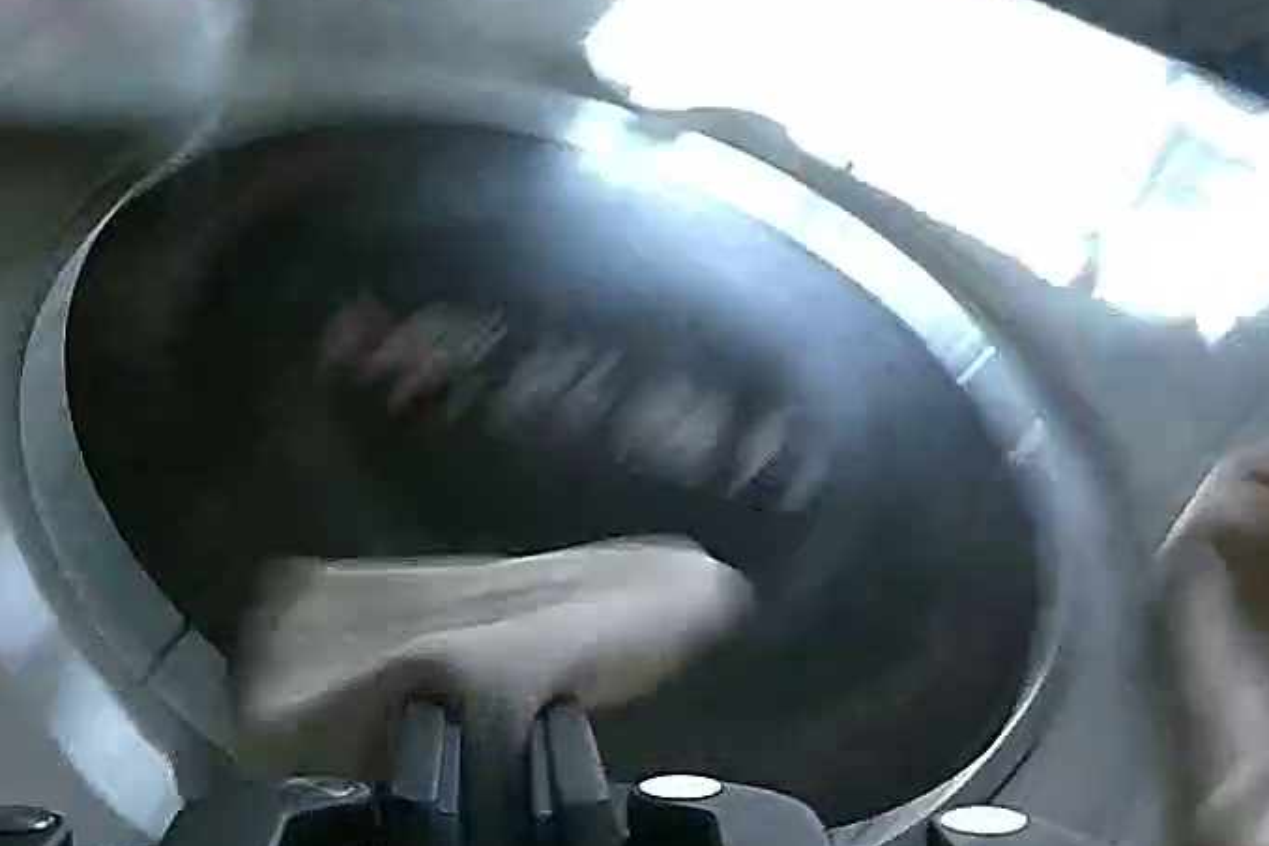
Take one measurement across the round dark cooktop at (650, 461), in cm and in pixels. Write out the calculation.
Physical size ≈ 23.1 cm
Edges: (74, 290), (1045, 578)
Size in the image = √((1045 - 74)² + (578 - 290)²) = 1013 px
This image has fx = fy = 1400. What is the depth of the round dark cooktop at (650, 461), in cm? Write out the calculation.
Distance = focal length × physical size / size in the image = 1400 × 23.1 / 1013 = 31.9 cm
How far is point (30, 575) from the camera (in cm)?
23.7
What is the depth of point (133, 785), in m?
0.213
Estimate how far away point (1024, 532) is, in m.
0.317
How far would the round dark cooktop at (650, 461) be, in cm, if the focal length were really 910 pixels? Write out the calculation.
Distance = focal length × physical size / size in the image = 910 × 23.1 / 1013 = 20.8 cm
